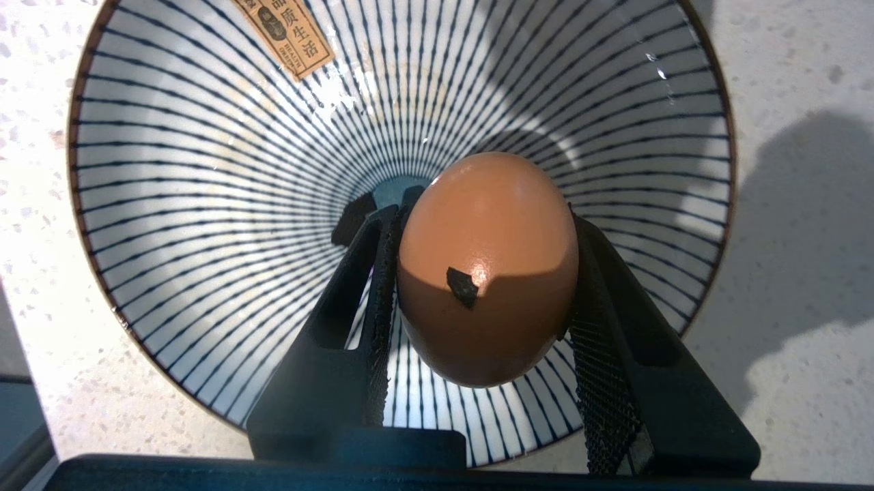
### How wide is the egg, so I know how far to open the claw? In centimetres, please. Answer in a sentence.
To grasp the egg, the gripper must open about 3.7cm.

### Please estimate how far the egg near <489, 253> lies from the blue-striped dish near <226, 154>. In centimetres, please. Answer in a sentence.
The real-world distance between the egg near <489, 253> and the blue-striped dish near <226, 154> is approximately 9.7cm.

### Is the egg or the blue-striped dish the nearer one? Answer in a sentence.
Depth-wise, of the egg and the blue-striped dish, the nearer is the egg.

